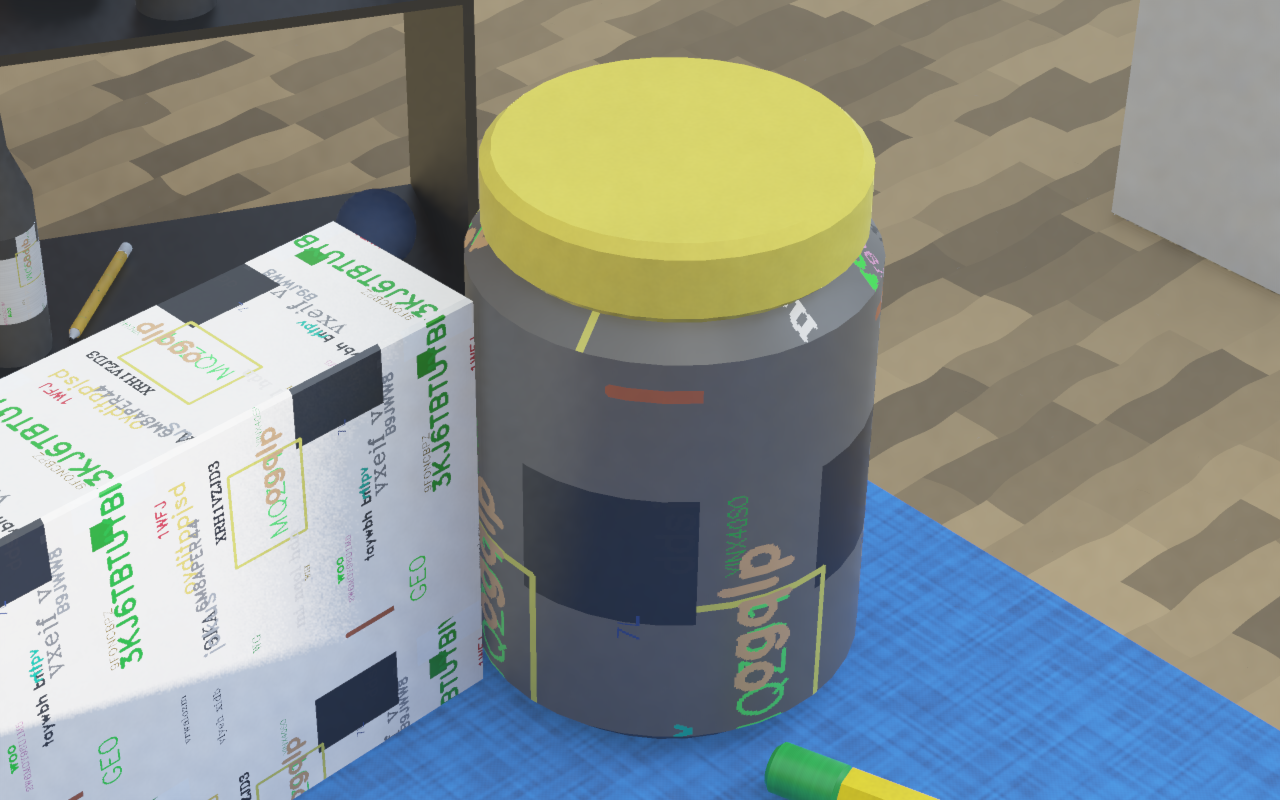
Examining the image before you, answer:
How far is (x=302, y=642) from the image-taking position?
0.448 metres

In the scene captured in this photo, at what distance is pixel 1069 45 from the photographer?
2552 millimetres

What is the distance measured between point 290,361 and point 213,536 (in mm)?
31

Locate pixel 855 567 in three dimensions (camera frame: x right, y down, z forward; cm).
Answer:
(3.9, 3.0, 48.0)

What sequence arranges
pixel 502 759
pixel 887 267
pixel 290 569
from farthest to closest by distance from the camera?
pixel 887 267 → pixel 502 759 → pixel 290 569

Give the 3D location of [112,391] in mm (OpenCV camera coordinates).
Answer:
(-83, -1, 419)

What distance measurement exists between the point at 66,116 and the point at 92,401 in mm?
2057

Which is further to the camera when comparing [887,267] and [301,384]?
[887,267]

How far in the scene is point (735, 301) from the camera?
0.423m

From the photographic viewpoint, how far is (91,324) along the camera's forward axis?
2117mm

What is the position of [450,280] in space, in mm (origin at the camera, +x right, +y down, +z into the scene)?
(-155, -98, 2177)

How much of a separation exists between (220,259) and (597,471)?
1796 millimetres

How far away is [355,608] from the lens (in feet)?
1.492

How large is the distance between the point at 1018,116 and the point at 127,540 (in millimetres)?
2092

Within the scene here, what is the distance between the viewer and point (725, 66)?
46.6cm

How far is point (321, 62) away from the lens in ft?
8.209

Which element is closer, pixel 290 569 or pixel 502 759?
pixel 290 569

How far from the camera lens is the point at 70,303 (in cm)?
214.1

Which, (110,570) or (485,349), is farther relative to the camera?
(485,349)

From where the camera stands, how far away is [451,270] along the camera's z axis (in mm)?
2190

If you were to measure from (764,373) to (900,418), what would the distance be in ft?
5.322

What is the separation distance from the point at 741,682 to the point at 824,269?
81mm

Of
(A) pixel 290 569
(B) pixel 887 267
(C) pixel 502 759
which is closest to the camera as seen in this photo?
(A) pixel 290 569
